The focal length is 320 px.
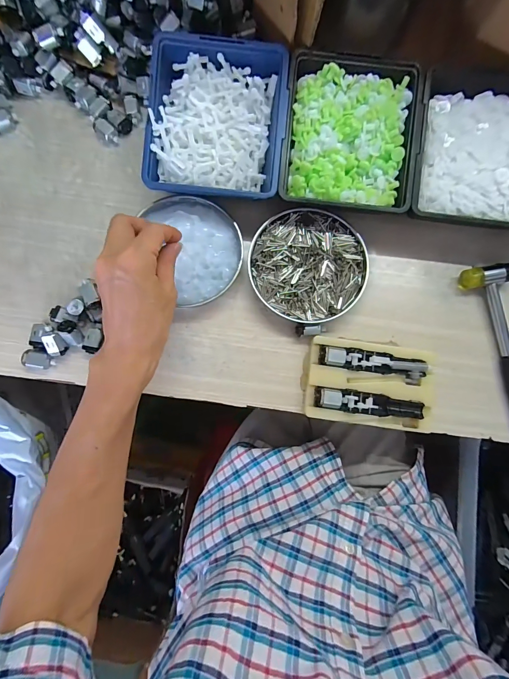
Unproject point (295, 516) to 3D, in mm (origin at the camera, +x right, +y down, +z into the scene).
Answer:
(50, 214, 393)

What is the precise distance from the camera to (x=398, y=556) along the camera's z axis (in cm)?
37.1

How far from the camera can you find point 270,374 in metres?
0.370

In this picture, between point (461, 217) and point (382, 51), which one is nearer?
point (461, 217)

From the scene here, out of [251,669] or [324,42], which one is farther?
[324,42]

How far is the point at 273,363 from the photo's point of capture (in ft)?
1.220

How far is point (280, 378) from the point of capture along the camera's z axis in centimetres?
37.0

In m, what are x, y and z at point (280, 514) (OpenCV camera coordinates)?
(0.032, 0.213, 0.397)

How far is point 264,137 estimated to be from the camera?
36.2cm

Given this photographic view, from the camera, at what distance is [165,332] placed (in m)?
0.284

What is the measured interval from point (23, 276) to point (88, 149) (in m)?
0.176

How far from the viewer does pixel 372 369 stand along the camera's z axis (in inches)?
13.99

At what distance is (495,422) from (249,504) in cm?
31.0

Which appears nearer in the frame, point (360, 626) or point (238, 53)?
point (360, 626)

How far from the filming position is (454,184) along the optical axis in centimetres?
35.2

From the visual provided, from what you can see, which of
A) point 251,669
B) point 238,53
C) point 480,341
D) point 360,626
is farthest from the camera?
point 480,341

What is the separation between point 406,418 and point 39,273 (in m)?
0.450

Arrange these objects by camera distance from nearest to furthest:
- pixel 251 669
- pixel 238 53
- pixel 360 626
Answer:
pixel 251 669, pixel 360 626, pixel 238 53

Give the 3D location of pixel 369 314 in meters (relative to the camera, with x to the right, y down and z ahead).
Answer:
(0.139, -0.030, 0.385)

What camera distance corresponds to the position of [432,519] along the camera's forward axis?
43.3 cm

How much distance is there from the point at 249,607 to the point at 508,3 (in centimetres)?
64.4

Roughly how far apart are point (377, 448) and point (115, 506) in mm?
323

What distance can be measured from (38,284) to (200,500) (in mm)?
352
